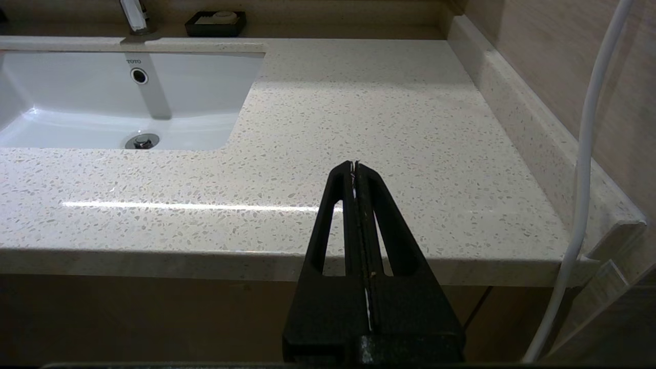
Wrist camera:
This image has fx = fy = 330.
Of point [328, 16] and point [374, 57], the more distant from the viewpoint is point [328, 16].
Point [74, 68] sits 58.8 centimetres from the camera.
The depth of point [27, 42] is 57.4 centimetres.
Looking through the camera, point [577, 45] is about 27.0 centimetres away.
Measured in 3D, the distance from point [74, 68] to point [27, 42] is 8.3 centimetres.
Of point [512, 62] and point [622, 127], the more remote from the camera is point [512, 62].
distance from point [512, 62] to point [374, 57] is roughly 19.6 centimetres
